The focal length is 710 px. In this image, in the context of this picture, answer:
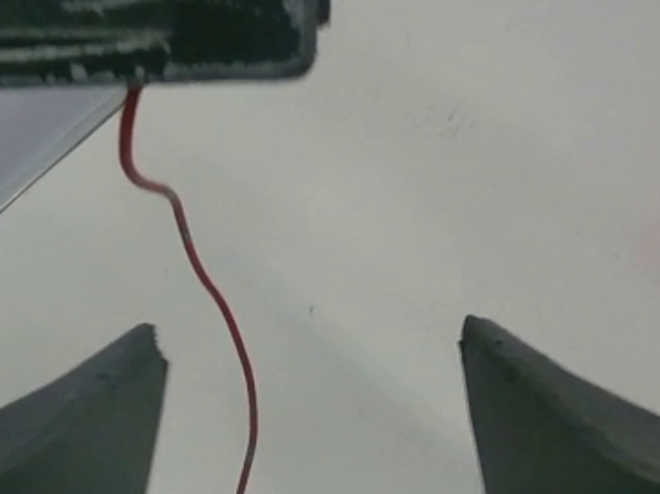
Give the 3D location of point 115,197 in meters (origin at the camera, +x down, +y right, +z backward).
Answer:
(-0.044, -0.191, -0.627)

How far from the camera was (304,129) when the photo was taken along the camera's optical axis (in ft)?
2.04

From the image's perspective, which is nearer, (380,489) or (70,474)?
(70,474)

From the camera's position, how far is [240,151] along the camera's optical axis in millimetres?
624

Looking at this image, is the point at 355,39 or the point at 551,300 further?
the point at 355,39

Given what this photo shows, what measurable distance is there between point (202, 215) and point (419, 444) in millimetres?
262

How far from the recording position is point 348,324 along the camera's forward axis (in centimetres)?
52.8

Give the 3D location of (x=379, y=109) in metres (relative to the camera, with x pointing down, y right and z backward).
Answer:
(-0.119, 0.042, -0.618)

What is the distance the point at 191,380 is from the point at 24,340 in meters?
0.15

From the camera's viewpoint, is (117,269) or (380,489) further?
(117,269)

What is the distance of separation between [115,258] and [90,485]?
0.52 m

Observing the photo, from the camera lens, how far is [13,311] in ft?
1.94

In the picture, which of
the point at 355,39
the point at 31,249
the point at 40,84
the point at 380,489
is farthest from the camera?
the point at 355,39

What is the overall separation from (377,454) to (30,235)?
0.36 metres

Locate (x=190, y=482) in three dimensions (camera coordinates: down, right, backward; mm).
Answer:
(164, -98, -492)

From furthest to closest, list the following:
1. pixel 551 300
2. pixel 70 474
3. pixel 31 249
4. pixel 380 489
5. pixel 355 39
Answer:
pixel 355 39
pixel 31 249
pixel 551 300
pixel 380 489
pixel 70 474

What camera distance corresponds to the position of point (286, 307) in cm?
54.4

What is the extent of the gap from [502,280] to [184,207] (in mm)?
271

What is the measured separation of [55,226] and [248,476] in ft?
0.96

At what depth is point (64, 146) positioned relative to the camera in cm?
70.3

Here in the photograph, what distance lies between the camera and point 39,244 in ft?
2.03

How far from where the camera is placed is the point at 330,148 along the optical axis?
1.996 ft

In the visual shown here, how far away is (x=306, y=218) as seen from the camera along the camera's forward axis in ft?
1.90
